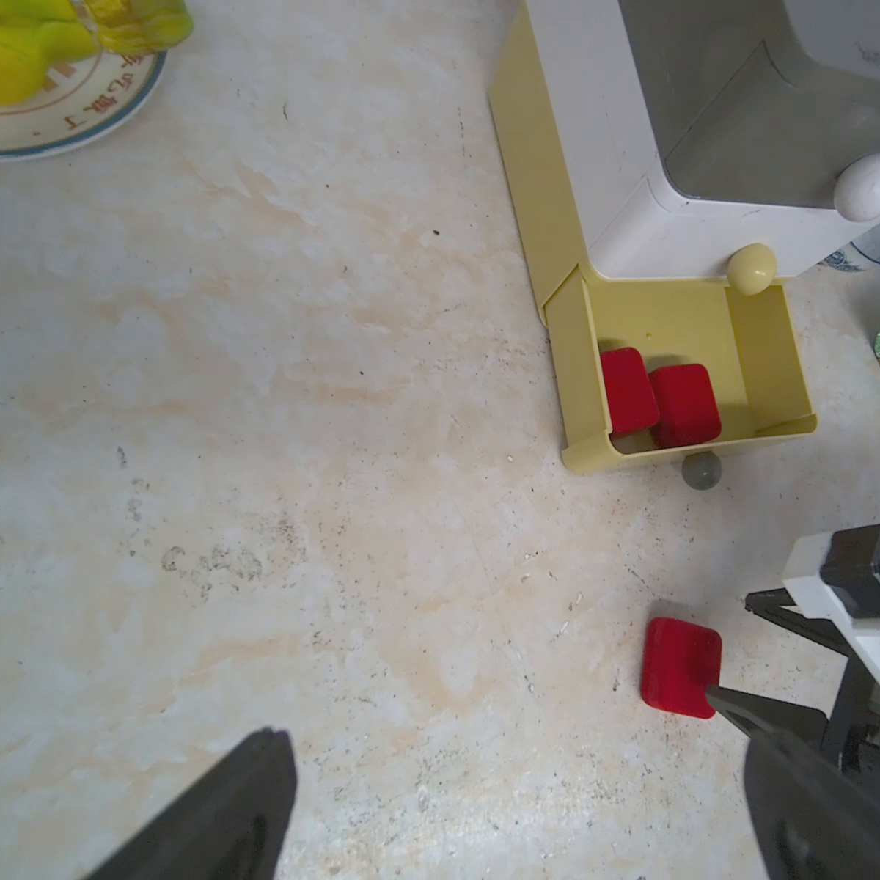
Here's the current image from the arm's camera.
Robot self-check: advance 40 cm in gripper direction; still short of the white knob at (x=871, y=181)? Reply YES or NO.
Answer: NO
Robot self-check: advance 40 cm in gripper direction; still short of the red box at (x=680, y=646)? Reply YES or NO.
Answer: NO
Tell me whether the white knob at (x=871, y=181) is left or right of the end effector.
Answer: right
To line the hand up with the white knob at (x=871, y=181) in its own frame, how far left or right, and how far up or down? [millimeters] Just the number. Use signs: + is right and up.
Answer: [180, 94]
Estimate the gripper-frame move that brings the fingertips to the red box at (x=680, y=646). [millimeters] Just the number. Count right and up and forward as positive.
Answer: [124, -173, 189]
